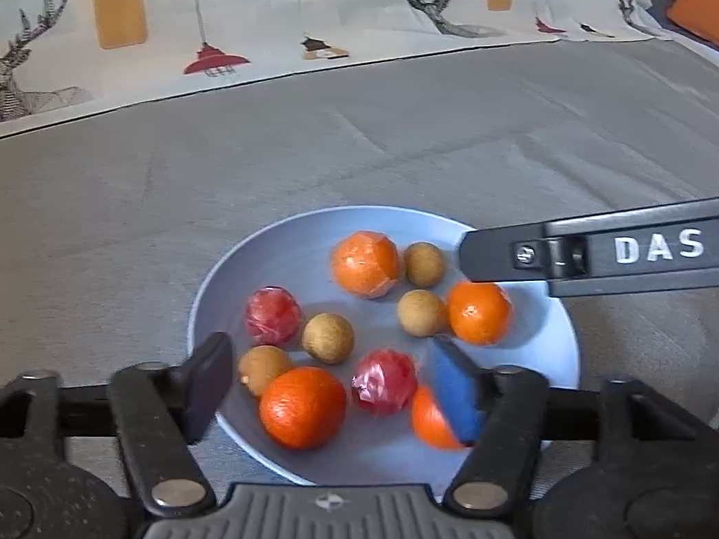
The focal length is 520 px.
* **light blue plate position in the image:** column 237, row 257
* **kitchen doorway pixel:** Not found.
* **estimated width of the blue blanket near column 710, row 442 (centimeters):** No blue blanket in this image.
